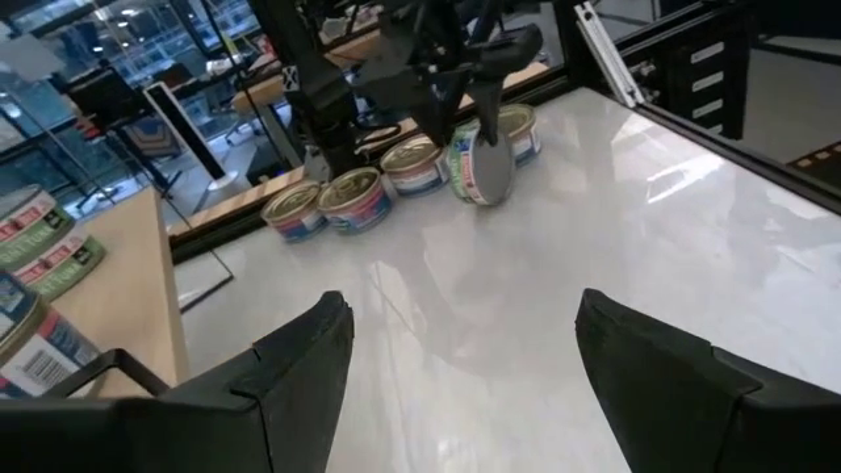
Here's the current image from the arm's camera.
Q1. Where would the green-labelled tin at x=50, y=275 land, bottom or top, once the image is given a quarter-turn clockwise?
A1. Top

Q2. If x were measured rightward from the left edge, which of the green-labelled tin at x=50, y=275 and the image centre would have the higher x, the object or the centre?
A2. The centre

